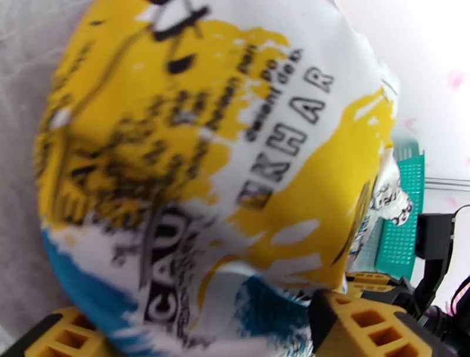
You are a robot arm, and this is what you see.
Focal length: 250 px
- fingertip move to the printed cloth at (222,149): 0 cm left, 7 cm up, 1 cm back
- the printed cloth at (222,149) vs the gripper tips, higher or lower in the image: higher
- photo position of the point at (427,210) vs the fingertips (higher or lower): higher
